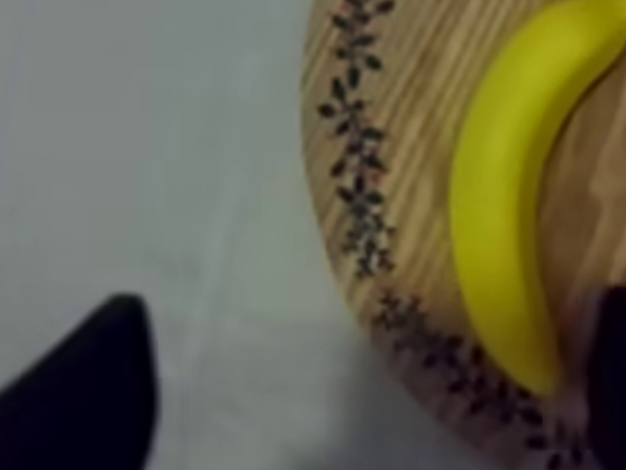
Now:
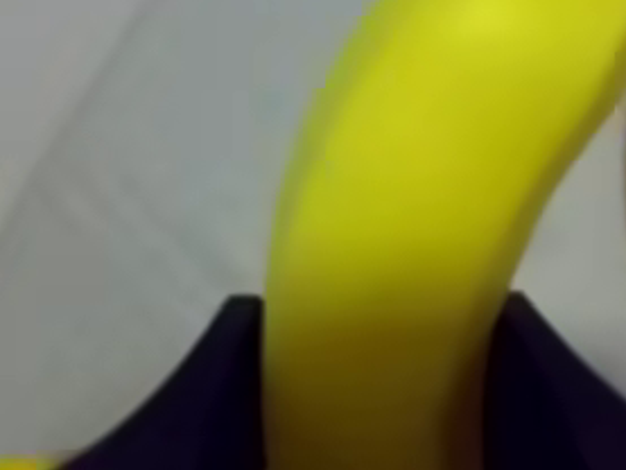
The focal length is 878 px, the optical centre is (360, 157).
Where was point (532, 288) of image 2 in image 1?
[282, 391]
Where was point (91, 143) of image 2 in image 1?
out of view
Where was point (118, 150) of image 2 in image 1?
out of view
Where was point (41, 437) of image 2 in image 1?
out of view
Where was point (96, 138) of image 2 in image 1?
out of view
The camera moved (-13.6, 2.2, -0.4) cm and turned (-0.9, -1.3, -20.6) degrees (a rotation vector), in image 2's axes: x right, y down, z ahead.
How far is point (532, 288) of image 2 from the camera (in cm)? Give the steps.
In image 1: (282, 391)
Lens distortion: too large to triangulate
Depth by eye ≈ 38.4 cm
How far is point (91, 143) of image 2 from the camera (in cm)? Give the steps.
In image 1: out of view, so can't triangulate
Depth by eye ≈ 47.5 cm
